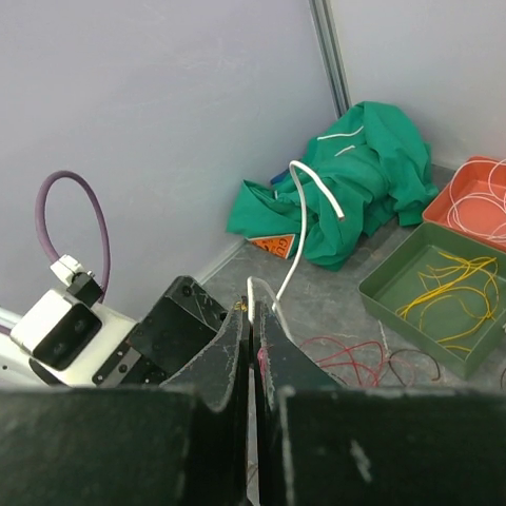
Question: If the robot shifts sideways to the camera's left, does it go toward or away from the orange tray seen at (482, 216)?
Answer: Away from

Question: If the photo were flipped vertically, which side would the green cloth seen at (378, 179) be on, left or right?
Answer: Right

